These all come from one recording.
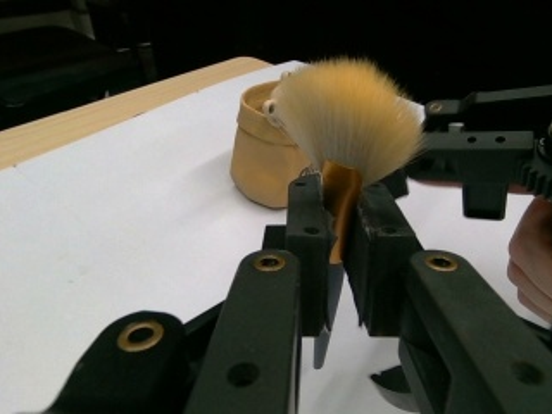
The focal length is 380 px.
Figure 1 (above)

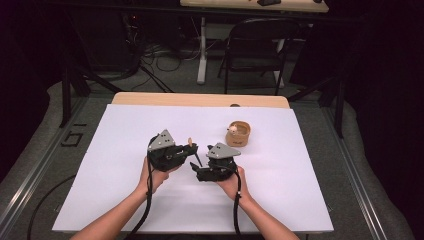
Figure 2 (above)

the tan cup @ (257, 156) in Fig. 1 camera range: 11.1 inches
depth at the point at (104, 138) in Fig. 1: 14.6 inches
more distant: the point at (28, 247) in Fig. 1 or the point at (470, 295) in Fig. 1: The point at (28, 247) in Fig. 1
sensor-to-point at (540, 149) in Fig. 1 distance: 5.1 inches
